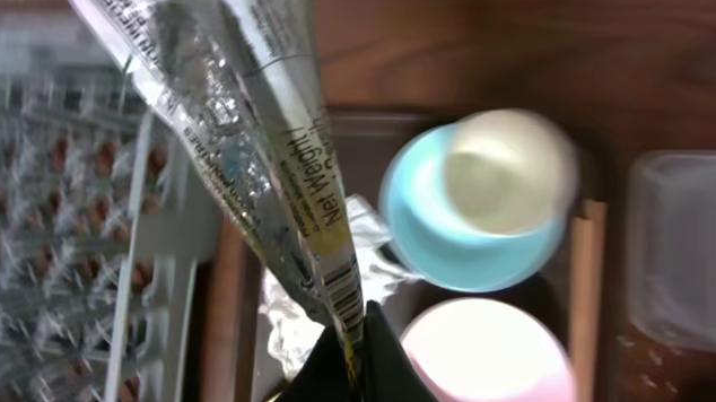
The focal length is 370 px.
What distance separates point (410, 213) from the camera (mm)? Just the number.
296

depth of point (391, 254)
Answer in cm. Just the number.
30.6

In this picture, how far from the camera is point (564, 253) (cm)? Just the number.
29.1

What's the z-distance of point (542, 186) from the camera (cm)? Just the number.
21.7

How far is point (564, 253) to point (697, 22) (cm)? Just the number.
21.0

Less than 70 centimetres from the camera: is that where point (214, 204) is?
Yes.

